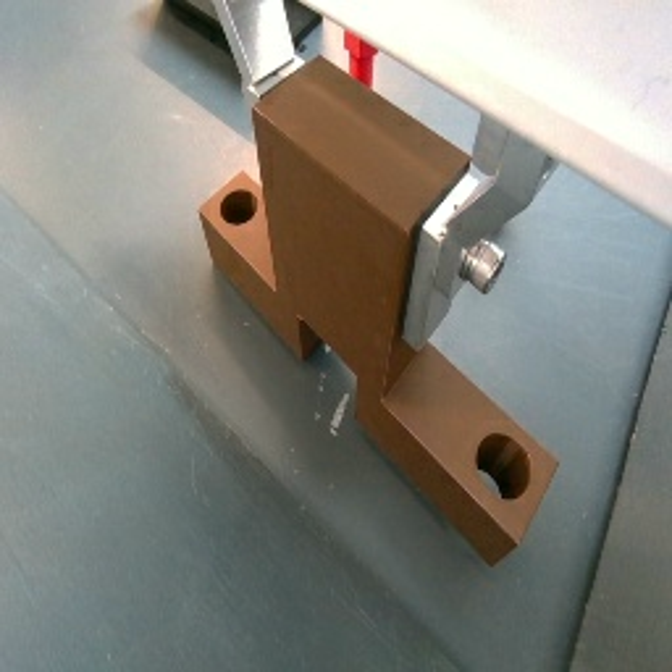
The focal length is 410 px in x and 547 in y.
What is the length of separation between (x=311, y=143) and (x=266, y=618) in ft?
0.384

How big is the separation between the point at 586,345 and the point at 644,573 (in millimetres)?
89

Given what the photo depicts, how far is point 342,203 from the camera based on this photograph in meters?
0.116

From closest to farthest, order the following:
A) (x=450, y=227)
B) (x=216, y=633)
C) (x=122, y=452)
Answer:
(x=450, y=227)
(x=216, y=633)
(x=122, y=452)

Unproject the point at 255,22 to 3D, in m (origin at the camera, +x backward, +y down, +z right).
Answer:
(-0.129, -0.075, -0.023)

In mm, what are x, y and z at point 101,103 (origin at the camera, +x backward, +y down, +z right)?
(-284, -122, -159)

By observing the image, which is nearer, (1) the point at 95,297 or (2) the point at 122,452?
(2) the point at 122,452

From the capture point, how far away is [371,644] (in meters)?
0.144

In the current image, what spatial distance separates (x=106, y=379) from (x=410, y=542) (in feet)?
0.467

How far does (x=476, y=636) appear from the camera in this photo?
0.539 feet

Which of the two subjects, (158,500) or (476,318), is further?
(476,318)

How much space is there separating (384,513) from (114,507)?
0.110 meters

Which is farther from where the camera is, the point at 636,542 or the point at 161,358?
the point at 161,358

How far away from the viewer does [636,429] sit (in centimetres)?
18.8

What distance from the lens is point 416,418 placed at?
0.159 m

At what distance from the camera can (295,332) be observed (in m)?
0.193

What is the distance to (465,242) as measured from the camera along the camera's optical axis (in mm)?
108

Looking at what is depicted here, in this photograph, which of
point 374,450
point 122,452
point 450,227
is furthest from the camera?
point 374,450

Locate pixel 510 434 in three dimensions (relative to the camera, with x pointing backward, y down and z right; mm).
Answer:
(-156, 28, 70)

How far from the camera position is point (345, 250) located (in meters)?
0.128

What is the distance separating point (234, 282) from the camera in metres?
0.221

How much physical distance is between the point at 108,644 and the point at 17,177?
233mm

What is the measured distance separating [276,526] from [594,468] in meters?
0.149
